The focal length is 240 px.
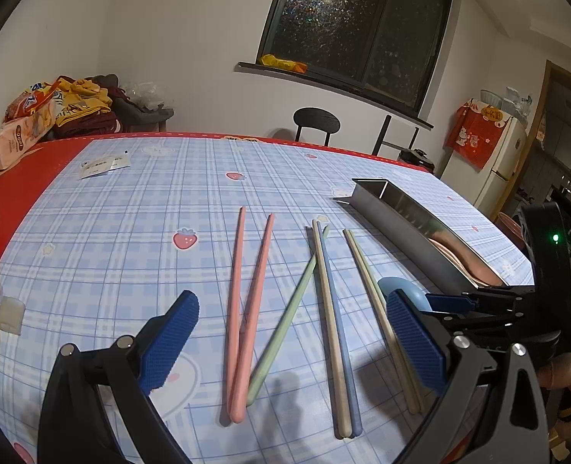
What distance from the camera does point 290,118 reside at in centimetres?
122.4

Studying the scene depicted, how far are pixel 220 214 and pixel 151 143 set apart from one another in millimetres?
270

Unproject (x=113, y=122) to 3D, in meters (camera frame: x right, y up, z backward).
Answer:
(-0.534, 0.332, -0.529)

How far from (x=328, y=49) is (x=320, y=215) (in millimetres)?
1349

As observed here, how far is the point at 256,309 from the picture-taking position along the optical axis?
0.173 meters

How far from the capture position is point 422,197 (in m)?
0.495

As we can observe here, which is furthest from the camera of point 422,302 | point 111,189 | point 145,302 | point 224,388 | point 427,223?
point 427,223

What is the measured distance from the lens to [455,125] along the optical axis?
1.514m

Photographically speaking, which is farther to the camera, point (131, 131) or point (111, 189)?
point (131, 131)

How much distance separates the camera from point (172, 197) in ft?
0.874

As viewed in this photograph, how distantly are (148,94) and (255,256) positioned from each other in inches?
35.39

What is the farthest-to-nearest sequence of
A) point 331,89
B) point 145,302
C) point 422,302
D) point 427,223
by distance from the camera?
point 331,89, point 427,223, point 422,302, point 145,302

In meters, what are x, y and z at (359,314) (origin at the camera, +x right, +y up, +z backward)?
(0.065, -0.073, -0.193)

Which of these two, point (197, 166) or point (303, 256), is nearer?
point (303, 256)

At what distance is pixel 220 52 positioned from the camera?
873 mm

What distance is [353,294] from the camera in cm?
21.1

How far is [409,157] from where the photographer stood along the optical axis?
1.326 m

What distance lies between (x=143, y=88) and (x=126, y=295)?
93.4 centimetres

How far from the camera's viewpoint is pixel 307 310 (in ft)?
0.610

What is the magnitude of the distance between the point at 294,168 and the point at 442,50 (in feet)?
6.554

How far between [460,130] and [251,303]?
2209mm

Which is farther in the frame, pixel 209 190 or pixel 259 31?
pixel 259 31

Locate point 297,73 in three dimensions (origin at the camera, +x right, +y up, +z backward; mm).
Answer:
(56, 827, -1038)
